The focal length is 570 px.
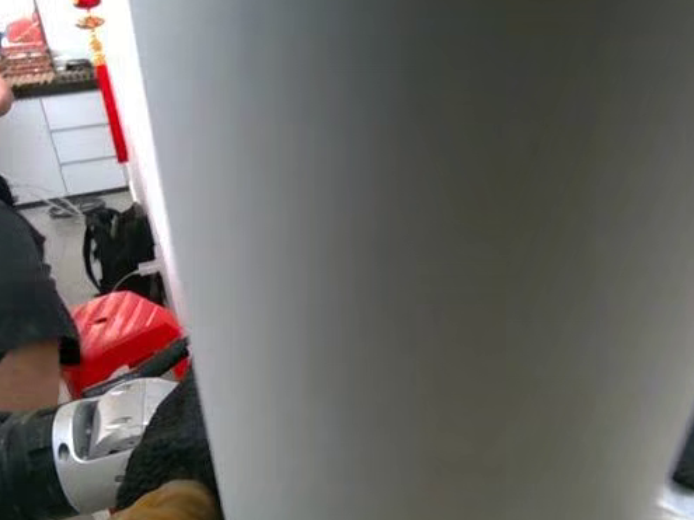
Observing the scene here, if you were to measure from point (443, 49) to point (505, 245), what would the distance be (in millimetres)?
17

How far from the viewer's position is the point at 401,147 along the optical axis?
0.05 meters

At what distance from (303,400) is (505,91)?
3.4cm

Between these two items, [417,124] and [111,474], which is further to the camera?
[111,474]

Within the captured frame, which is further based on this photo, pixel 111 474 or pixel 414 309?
pixel 111 474

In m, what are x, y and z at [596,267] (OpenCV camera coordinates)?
(0.022, 0.001, 0.049)

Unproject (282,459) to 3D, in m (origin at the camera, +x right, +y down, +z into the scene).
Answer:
(-0.007, 0.021, 0.060)

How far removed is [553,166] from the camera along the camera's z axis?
0.05 meters

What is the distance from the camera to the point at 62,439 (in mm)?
259

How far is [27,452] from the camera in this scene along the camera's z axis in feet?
0.85

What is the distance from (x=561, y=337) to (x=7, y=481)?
28.7cm

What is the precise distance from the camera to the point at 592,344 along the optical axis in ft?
0.17

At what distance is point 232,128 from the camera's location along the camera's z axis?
1.95 inches

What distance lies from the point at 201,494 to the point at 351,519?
21 millimetres

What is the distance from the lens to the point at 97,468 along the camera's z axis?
0.26 meters

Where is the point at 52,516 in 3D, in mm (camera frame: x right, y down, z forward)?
(-137, 120, 254)

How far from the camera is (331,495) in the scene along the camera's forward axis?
0.195ft

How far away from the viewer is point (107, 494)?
255 mm

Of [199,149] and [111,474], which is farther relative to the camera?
[111,474]

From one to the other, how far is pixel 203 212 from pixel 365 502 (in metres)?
0.04
